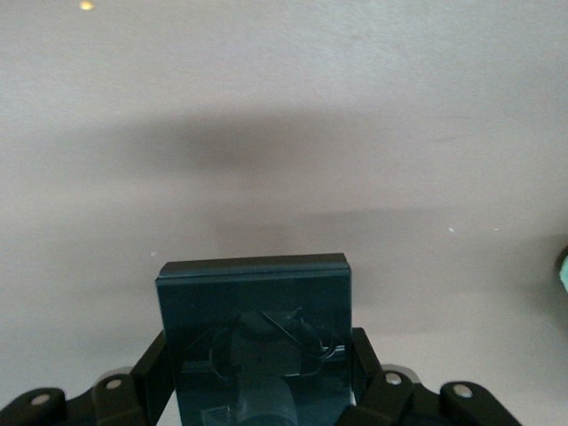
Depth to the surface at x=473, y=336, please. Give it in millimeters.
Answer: About 220 millimeters.
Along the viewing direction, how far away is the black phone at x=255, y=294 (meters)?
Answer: About 0.126 meters.
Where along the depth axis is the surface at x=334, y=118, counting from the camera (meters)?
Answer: About 0.179 meters.
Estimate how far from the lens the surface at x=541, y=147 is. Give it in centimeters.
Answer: About 17.9 centimeters.
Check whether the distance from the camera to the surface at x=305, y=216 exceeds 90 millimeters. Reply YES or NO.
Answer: YES.
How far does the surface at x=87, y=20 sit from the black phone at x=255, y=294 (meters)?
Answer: About 0.158 meters.
